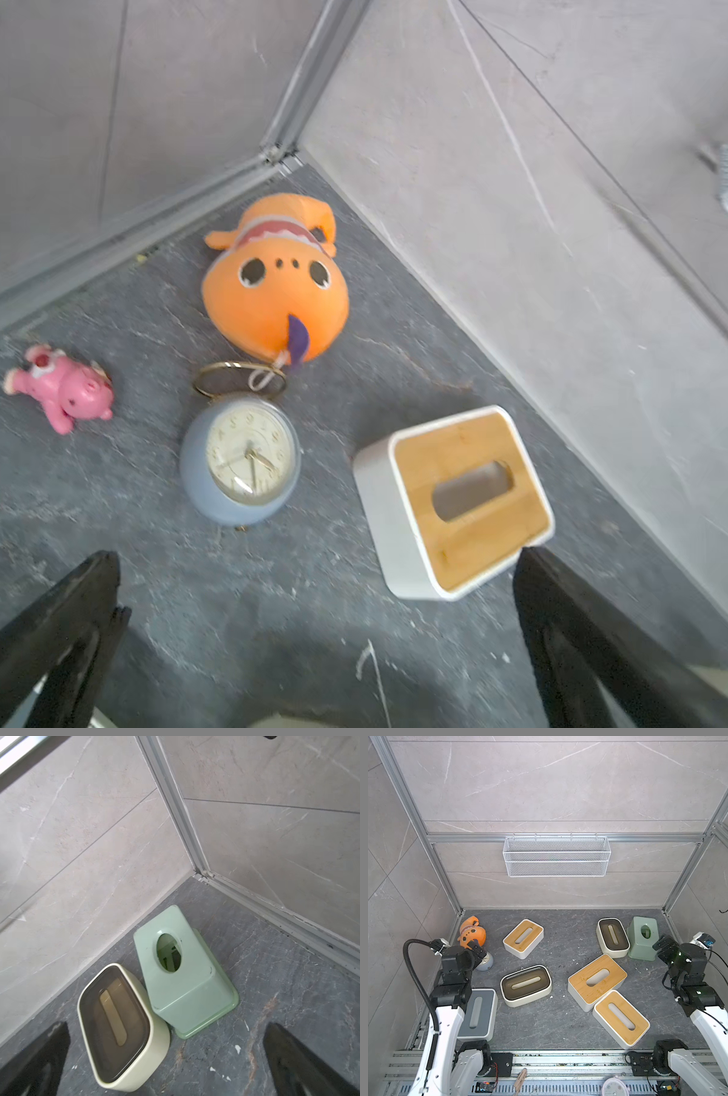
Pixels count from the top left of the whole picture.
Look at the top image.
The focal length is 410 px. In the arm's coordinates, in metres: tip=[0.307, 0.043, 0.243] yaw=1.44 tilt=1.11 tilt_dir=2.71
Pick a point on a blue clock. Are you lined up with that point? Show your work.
Blue clock: at (240, 460)
Where the gripper would land if it went straight down: (143, 605)
Offset right in the picture ≈ 0.038 m
Offset up in the picture ≈ 0.081 m
Picture right, in the arm's axes = (cos(yaw), sin(yaw)) = (cos(1.44), sin(1.44)) = (0.130, 0.991)
Picture up, in the arm's axes = (-sin(yaw), cos(yaw)) = (-0.991, 0.130)
Move = offset right × picture right + offset up × picture up = 0.038 × (0.130, 0.991) + 0.081 × (-0.991, 0.130) = (-0.075, 0.048) m
Target = tip + move = (0.307, 0.043) + (-0.075, 0.048) = (0.232, 0.091) m
Distance to move = √((-0.075)² + 0.048²) = 0.089 m
Lined up (within 0.02 m)? 0.089 ≥ 0.02, so no
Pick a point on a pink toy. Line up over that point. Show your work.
Pink toy: at (59, 391)
Where the gripper would land if it went straight down: (143, 605)
Offset right in the picture ≈ -0.080 m
Offset up in the picture ≈ 0.111 m
Picture right, in the arm's axes = (cos(yaw), sin(yaw)) = (cos(1.44), sin(1.44)) = (0.130, 0.991)
Picture up, in the arm's axes = (-sin(yaw), cos(yaw)) = (-0.991, 0.130)
Move = offset right × picture right + offset up × picture up = -0.080 × (0.130, 0.991) + 0.111 × (-0.991, 0.130) = (-0.120, -0.065) m
Target = tip + move = (0.307, 0.043) + (-0.120, -0.065) = (0.187, -0.022) m
Distance to move = √((-0.120)² + (-0.065)²) = 0.136 m
Lined up before moving (within 0.02 m)? 0.136 ≥ 0.02, so no
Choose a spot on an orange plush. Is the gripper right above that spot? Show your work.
Orange plush: at (274, 283)
Where the gripper would land if it went straight down: (143, 605)
Offset right in the picture ≈ 0.037 m
Offset up in the picture ≈ 0.195 m
Picture right, in the arm's axes = (cos(yaw), sin(yaw)) = (cos(1.44), sin(1.44)) = (0.130, 0.991)
Picture up, in the arm's axes = (-sin(yaw), cos(yaw)) = (-0.991, 0.130)
Move = offset right × picture right + offset up × picture up = 0.037 × (0.130, 0.991) + 0.195 × (-0.991, 0.130) = (-0.188, 0.062) m
Target = tip + move = (0.307, 0.043) + (-0.188, 0.062) = (0.119, 0.105) m
Distance to move = √((-0.188)² + 0.062²) = 0.198 m
Lined up (within 0.02 m)? 0.198 ≥ 0.02, so no
